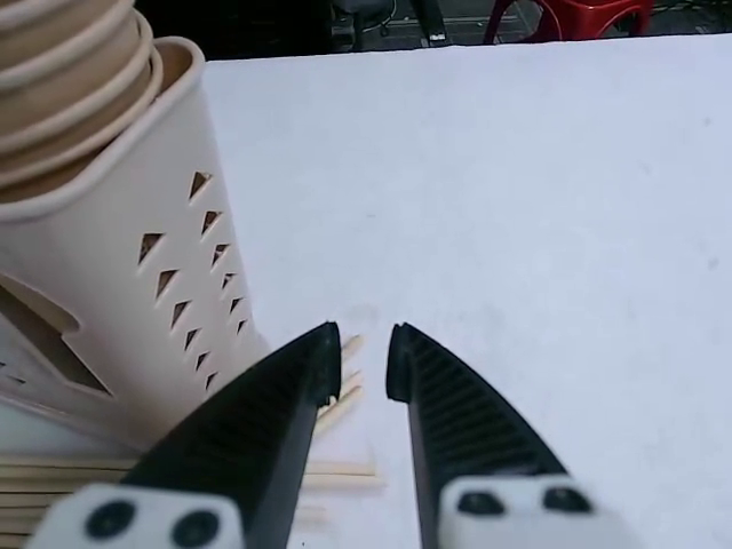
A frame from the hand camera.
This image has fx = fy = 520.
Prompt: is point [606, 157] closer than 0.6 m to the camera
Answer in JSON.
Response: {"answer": true}

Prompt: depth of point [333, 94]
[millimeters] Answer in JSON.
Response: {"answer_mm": 377}

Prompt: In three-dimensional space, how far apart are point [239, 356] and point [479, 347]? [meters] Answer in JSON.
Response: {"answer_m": 0.120}

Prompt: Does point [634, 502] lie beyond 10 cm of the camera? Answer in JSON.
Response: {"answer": true}

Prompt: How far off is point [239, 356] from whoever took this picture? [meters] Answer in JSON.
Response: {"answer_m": 0.224}

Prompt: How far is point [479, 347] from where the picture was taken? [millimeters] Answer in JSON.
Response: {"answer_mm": 265}

